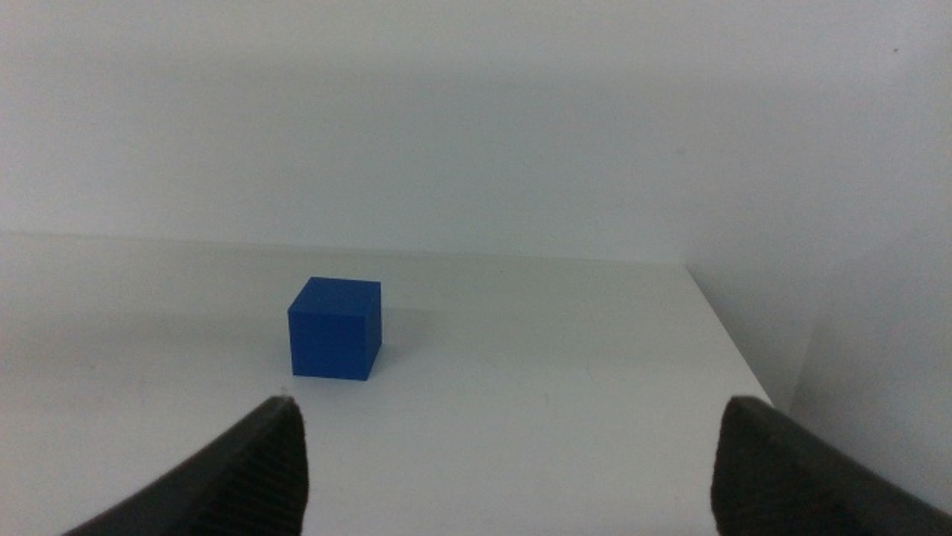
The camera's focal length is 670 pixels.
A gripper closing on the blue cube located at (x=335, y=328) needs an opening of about six centimetres.
